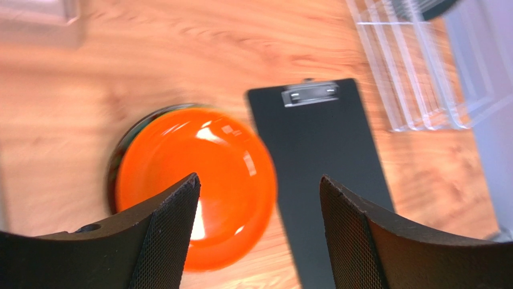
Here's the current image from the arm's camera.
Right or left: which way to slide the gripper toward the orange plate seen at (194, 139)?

left

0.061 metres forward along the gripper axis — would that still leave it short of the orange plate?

Yes

